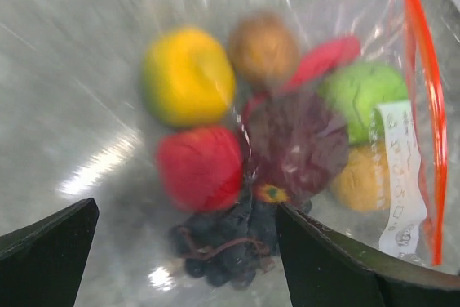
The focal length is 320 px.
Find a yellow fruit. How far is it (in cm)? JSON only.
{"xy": [188, 77], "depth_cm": 21.9}
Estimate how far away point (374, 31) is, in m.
0.309
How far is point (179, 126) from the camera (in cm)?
27.5
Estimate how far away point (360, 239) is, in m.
0.310
